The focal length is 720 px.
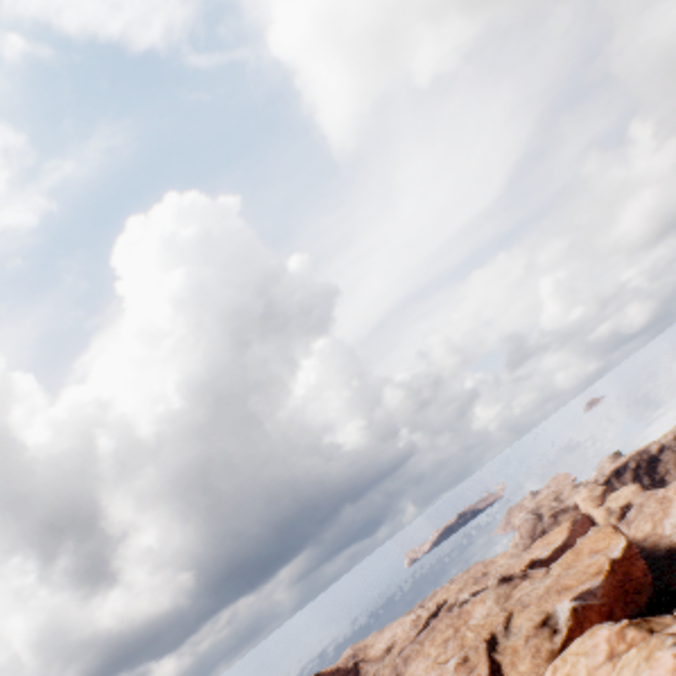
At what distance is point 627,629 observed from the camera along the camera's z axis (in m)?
47.9

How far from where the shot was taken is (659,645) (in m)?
35.4

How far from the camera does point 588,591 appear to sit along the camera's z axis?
6810 cm

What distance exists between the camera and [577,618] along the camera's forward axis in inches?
2493

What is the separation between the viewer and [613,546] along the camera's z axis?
7754cm

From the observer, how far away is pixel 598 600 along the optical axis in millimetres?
67382

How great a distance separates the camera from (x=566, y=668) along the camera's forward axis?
4921 centimetres
